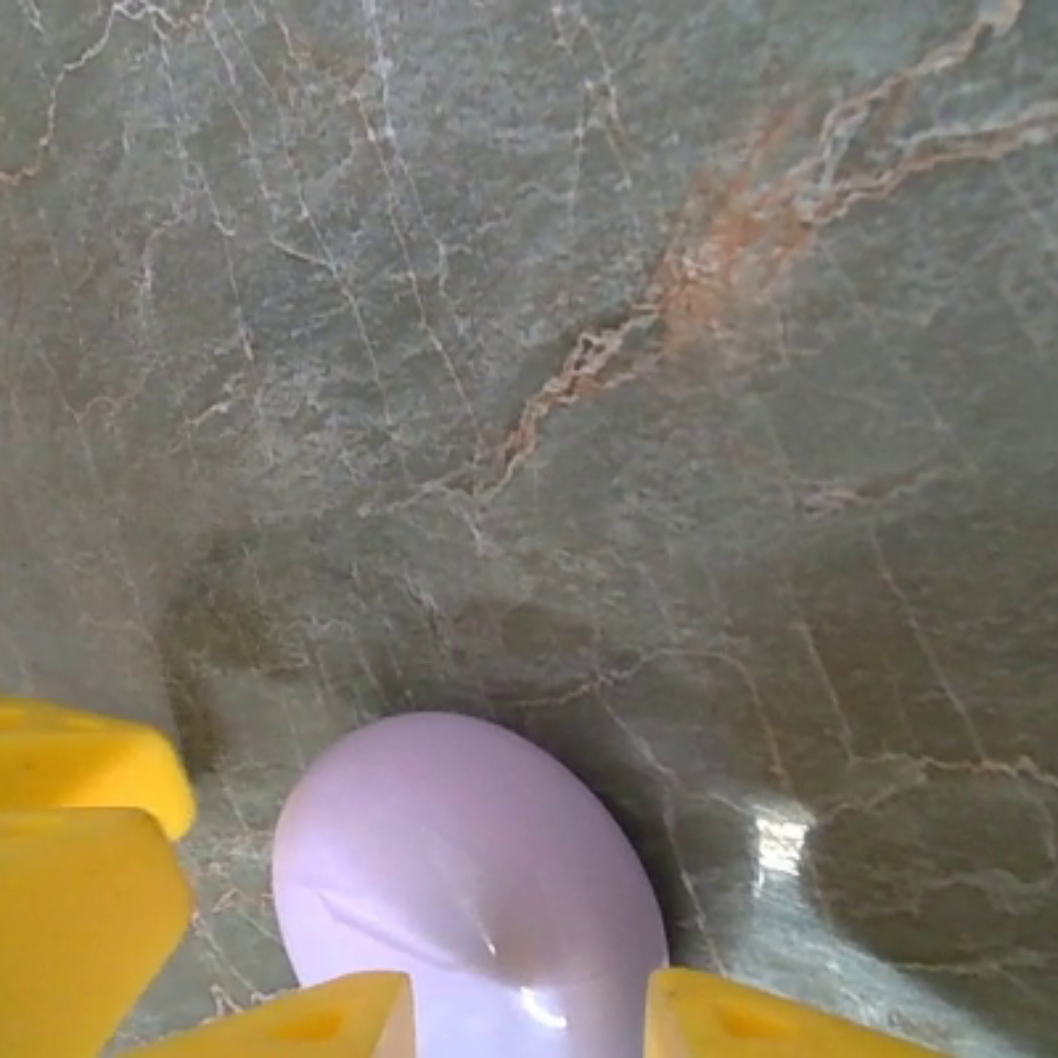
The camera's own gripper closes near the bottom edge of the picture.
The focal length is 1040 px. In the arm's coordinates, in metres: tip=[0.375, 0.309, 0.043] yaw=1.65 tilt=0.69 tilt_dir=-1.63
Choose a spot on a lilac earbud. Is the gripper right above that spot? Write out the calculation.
Lilac earbud: pixel (448, 858)
Going straight down, the gripper lands at: (569, 981)
Error right in the image: about -0.013 m
Error up in the image: about 0.009 m
Image right, in the arm's axes = (cos(yaw), sin(yaw)) = (cos(1.65), sin(1.65)) = (-0.079, 0.997)
Image up, in the arm's axes = (-sin(yaw), cos(yaw)) = (-0.997, -0.079)
Move = error right * image right + error up * image up = -0.013 * (-0.079, 0.997) + 0.009 * (-0.997, -0.079) = (-0.008, -0.014) m
Goal = tip + move = (0.375, 0.309) + (-0.008, -0.014) = (0.367, 0.295) m
Length of the move = sqrt((-0.008)^2 + (-0.014)^2) = 0.016 m
Lined up (within 0.02 m)? 0.016 < 0.02, so yes
